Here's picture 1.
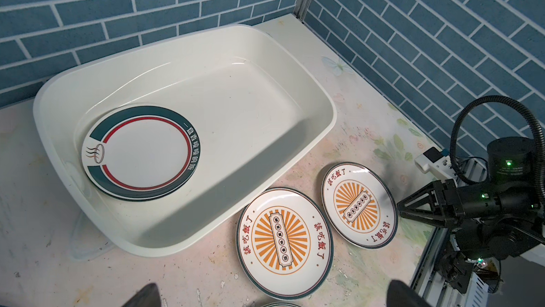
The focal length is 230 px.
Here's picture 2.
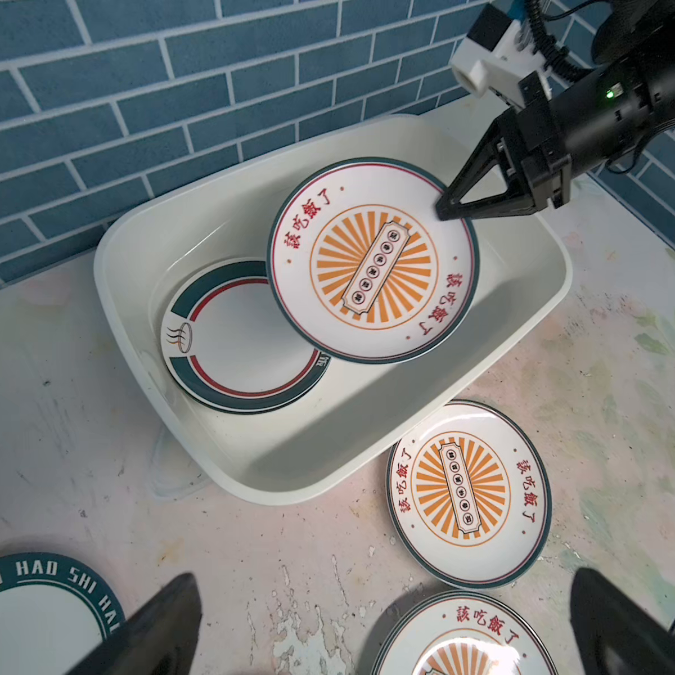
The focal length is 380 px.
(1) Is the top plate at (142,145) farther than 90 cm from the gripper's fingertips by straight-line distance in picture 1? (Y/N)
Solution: N
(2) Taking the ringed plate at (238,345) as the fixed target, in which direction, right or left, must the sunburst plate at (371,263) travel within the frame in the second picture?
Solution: left
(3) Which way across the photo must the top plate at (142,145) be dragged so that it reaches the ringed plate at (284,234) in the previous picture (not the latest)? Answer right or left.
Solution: right
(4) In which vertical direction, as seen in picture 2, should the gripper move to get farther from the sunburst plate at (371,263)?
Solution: down
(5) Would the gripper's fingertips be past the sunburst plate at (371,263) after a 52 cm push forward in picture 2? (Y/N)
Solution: Y
